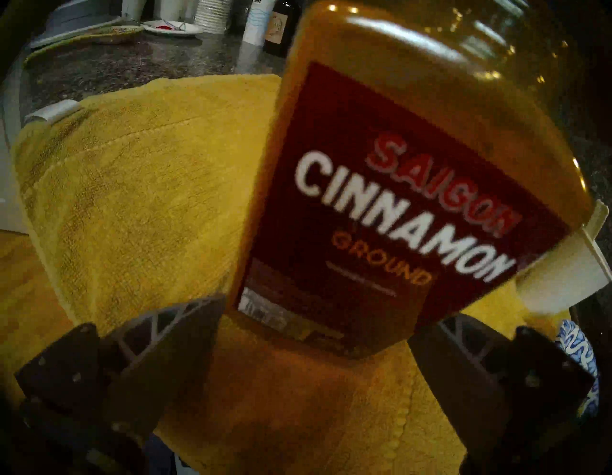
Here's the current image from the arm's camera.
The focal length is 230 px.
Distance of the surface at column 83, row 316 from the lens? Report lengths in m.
~0.087 metres

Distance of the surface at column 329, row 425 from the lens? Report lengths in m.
~0.098 metres

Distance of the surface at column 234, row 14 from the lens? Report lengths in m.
~0.542 metres

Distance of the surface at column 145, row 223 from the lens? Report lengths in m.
~0.127 metres

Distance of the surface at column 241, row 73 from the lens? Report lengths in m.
~0.357 metres

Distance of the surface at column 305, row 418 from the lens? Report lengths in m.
~0.097 metres

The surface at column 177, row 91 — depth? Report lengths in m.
~0.236 metres

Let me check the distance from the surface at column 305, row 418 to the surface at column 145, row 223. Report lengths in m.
~0.133 metres

